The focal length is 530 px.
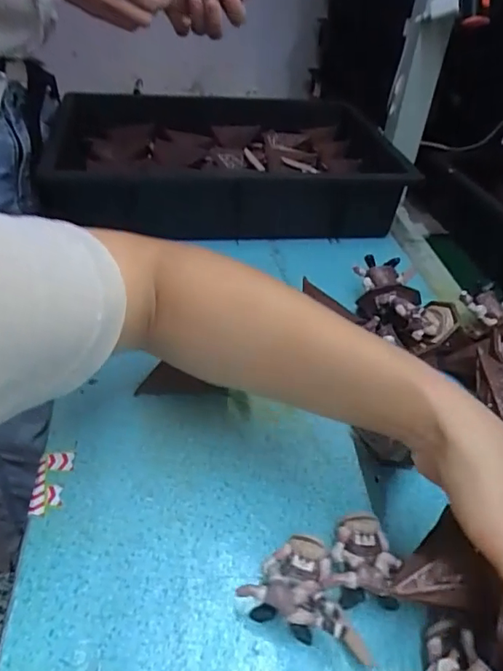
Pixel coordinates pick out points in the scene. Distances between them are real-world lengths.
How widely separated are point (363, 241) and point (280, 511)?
1.377 ft

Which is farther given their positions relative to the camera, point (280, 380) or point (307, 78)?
point (307, 78)

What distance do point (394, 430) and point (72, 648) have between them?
0.22 metres

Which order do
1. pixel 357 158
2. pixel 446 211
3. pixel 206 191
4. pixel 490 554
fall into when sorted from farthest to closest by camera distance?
pixel 446 211 > pixel 357 158 > pixel 206 191 > pixel 490 554

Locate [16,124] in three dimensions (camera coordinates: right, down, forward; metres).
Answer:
(-0.286, -0.257, 0.643)

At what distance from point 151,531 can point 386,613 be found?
16.1 centimetres

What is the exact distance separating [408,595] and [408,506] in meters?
0.11

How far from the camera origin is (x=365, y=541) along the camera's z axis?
350 mm

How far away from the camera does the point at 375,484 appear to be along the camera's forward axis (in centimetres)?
40.8

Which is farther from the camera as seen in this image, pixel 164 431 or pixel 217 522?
pixel 164 431

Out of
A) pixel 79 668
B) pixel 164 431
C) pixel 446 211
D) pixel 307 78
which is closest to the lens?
pixel 79 668

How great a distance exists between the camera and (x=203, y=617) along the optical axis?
32.6cm

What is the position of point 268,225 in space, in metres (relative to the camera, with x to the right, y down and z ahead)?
(0.021, -0.139, 0.662)

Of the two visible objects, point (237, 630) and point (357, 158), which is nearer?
point (237, 630)

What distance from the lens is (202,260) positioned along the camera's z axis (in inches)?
13.32

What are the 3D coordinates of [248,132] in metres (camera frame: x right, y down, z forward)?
(-0.005, -0.322, 0.831)

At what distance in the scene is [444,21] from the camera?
643 mm

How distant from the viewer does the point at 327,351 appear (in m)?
0.32

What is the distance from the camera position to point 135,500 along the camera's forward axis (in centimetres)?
38.2

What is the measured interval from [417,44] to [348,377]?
569mm

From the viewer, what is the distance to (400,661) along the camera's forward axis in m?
0.32

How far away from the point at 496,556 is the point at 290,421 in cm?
22.6

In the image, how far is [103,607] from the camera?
326mm
